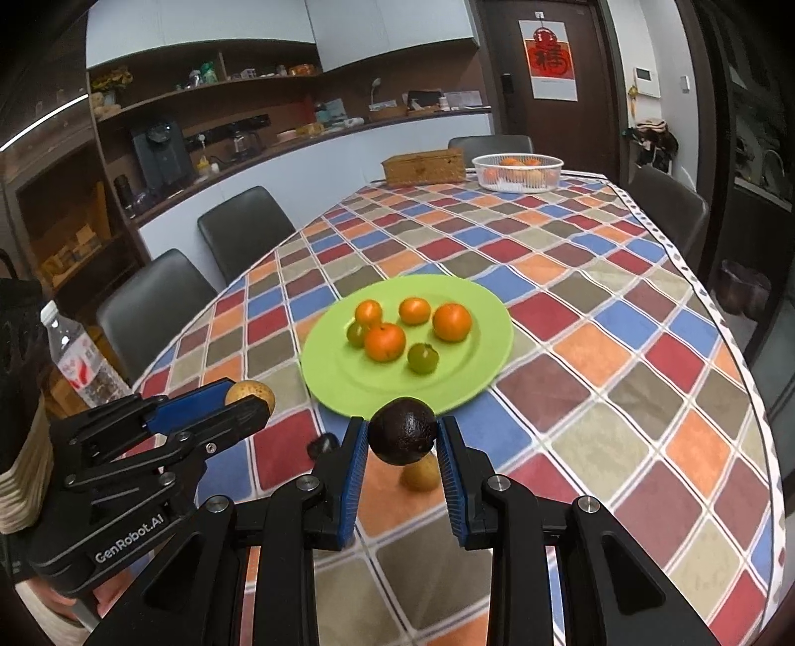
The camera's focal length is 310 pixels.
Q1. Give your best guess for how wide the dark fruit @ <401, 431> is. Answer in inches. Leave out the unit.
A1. 1.1

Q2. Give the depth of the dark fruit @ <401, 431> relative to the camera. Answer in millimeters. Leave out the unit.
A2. 112

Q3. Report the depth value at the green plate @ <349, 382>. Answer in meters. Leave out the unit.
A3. 0.286

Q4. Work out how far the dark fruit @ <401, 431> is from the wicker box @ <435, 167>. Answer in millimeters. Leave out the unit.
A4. 915

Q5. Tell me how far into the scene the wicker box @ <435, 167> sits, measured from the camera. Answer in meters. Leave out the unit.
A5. 0.823

